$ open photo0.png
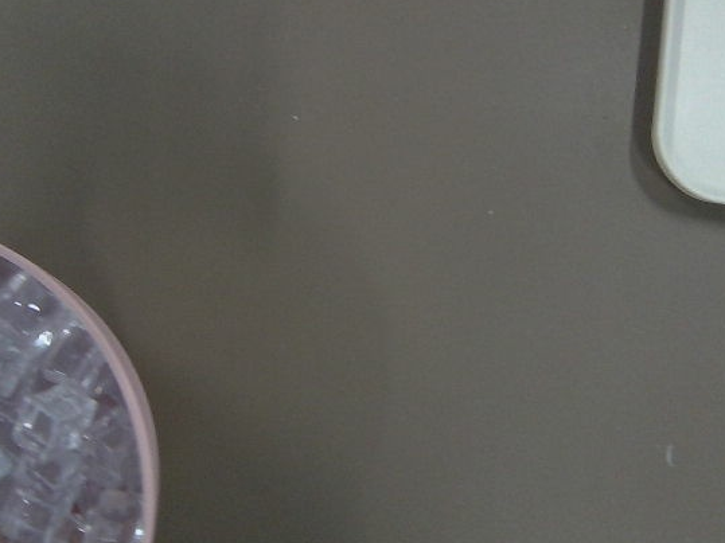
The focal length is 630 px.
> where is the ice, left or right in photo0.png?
left
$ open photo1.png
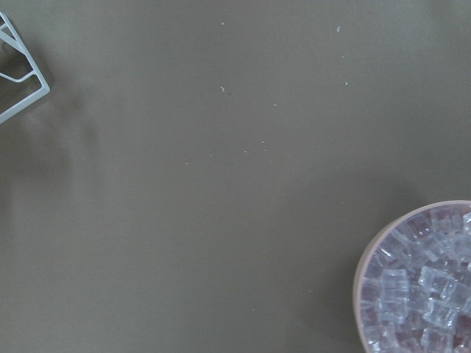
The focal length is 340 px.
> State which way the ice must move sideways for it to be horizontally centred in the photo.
left
